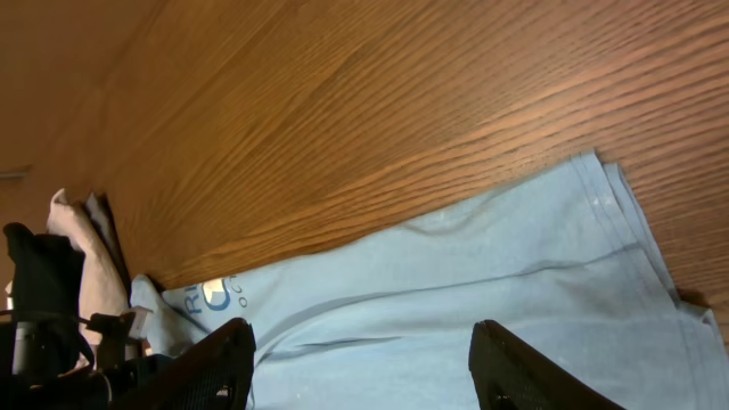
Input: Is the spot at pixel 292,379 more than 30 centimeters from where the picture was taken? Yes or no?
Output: yes
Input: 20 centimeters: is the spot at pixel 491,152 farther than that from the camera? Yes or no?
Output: yes
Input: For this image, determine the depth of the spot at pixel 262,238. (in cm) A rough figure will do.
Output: 45
